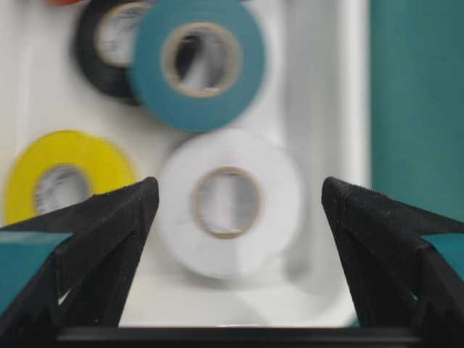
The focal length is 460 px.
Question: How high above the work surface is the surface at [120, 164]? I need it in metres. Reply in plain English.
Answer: It's 0.020 m up.

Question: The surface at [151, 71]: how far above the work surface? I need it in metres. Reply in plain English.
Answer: Its height is 0.037 m.

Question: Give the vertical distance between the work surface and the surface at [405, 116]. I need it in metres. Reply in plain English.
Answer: It's 0.000 m up.

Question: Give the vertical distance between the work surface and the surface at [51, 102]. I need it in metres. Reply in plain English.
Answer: Its height is 0.000 m.

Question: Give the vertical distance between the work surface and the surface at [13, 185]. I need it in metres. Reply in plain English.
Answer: It's 0.027 m up.

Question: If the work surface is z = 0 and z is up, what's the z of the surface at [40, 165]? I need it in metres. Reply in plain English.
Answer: It's 0.026 m up.

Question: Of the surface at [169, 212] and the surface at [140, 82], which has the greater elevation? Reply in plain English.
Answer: The surface at [140, 82] is higher.

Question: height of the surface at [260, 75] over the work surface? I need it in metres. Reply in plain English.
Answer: It's 0.018 m up.

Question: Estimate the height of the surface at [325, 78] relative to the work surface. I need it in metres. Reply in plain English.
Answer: Its height is 0.017 m.

